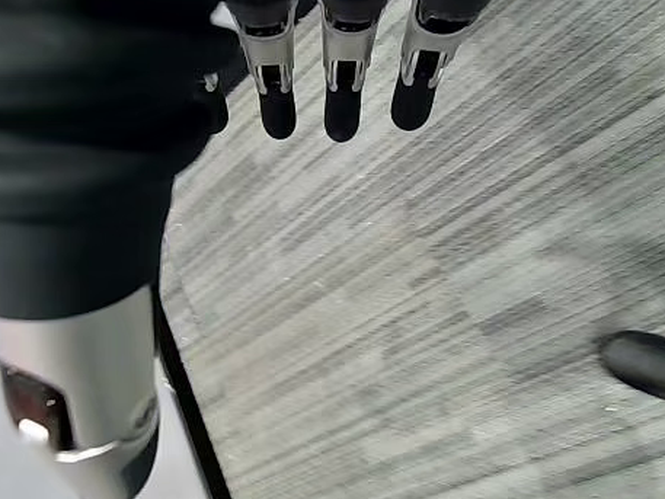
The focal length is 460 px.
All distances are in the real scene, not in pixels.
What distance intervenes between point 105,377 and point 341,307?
0.705m

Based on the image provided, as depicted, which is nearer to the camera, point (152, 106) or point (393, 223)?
point (152, 106)

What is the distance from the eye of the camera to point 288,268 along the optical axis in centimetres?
84.2

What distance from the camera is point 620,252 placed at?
610 millimetres

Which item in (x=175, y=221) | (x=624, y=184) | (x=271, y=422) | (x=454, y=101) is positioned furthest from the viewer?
(x=175, y=221)

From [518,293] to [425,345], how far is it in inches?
6.15

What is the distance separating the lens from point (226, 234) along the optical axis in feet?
3.019

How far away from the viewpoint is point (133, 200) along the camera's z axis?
0.070m

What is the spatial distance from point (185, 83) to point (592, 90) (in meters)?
0.695

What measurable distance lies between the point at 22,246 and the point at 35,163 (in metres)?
0.016

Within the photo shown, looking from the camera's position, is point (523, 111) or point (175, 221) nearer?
point (523, 111)

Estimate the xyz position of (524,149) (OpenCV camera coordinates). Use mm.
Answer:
(267, -141, 665)

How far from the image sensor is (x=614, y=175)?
0.615 meters

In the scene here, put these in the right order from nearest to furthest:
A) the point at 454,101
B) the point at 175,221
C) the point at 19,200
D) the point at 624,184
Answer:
1. the point at 19,200
2. the point at 624,184
3. the point at 454,101
4. the point at 175,221

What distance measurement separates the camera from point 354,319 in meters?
0.778

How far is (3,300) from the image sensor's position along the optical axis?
0.073 meters

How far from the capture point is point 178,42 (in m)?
0.060

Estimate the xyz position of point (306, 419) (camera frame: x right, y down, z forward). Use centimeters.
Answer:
(-4.8, 30.2, 81.8)

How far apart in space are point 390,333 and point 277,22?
66.2cm

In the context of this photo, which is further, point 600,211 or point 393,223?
point 393,223

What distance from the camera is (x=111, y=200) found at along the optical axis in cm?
6.6

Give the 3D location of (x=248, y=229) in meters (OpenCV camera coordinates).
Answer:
(-0.168, -0.040, 0.894)

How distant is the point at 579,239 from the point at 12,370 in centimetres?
66.8
